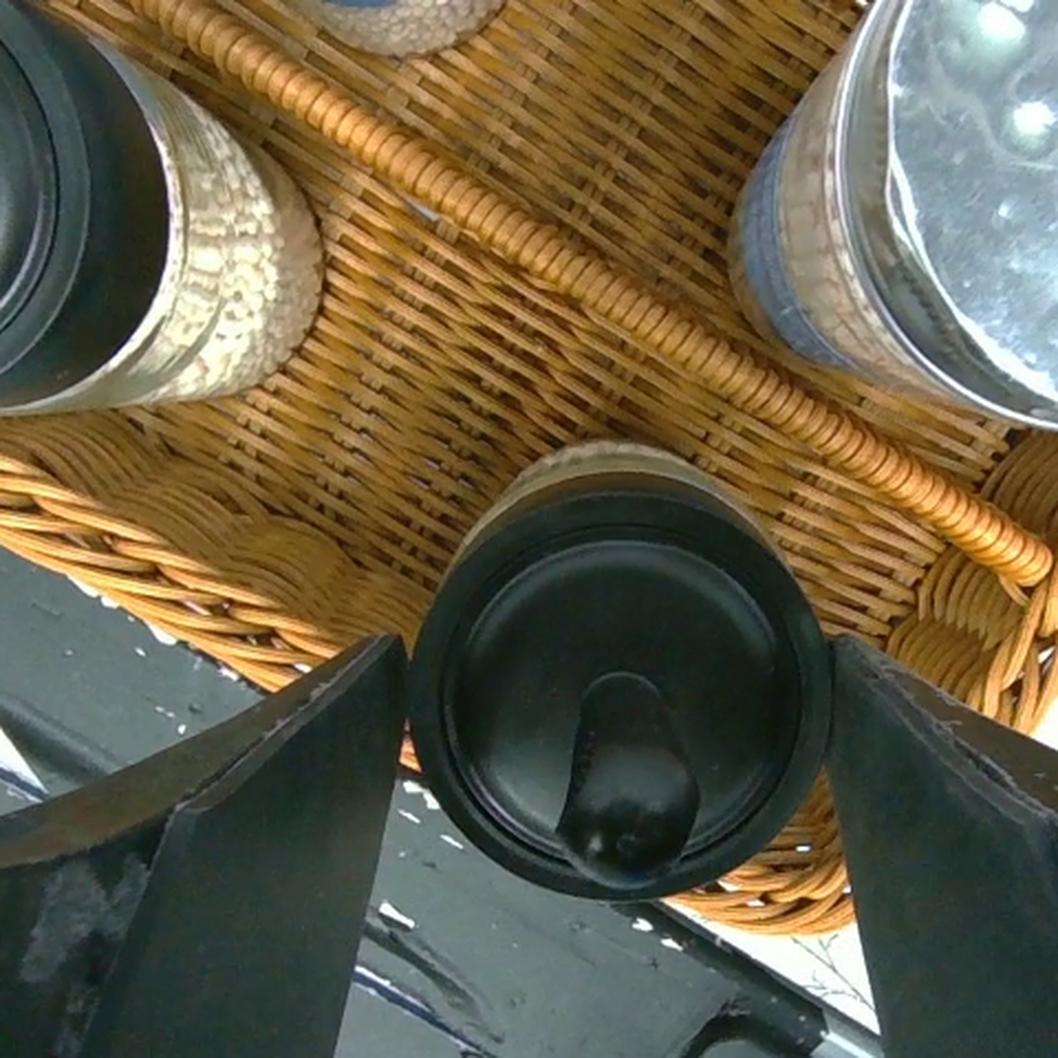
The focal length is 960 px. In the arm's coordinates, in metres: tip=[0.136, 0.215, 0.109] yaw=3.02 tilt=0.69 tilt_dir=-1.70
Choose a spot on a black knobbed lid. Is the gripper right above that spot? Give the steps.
Black knobbed lid: pixel (620, 682)
Spot straight below the gripper: (607, 656)
Error right in the image ≈ 0.002 m
Error up in the image ≈ 0.004 m
Image right, in the arm's axes = (cos(yaw), sin(yaw)) = (cos(3.02), sin(3.02)) = (-0.993, 0.121)
Image up, in the arm's axes = (-sin(yaw), cos(yaw)) = (-0.121, -0.993)
Move = error right * image right + error up * image up = 0.002 * (-0.993, 0.121) + 0.004 * (-0.121, -0.993) = (-0.002, -0.004) m
Goal = tip + move = (0.136, 0.215) + (-0.002, -0.004) = (0.134, 0.211) m
Length of the move = sqrt((-0.002)^2 + (-0.004)^2) = 0.004 m
Lined up (within 0.02 m)? 0.004 < 0.02, so yes
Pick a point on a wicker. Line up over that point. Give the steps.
Wicker: pixel (523, 166)
Spot straight below the gripper: (607, 656)
Error right in the image ≈ -0.019 m
Error up in the image ≈ 0.091 m
Image right, in the arm's axes = (cos(yaw), sin(yaw)) = (cos(3.02), sin(3.02)) = (-0.993, 0.121)
Image up, in the arm's axes = (-sin(yaw), cos(yaw)) = (-0.121, -0.993)
Move = error right * image right + error up * image up = -0.019 * (-0.993, 0.121) + 0.091 * (-0.121, -0.993) = (0.008, -0.093) m
Goal = tip + move = (0.136, 0.215) + (0.008, -0.093) = (0.144, 0.122) m
Length of the move = sqrt(0.008^2 + (-0.093)^2) = 0.093 m
Lined up already (within 0.02 m)? 0.093 >= 0.02, so no
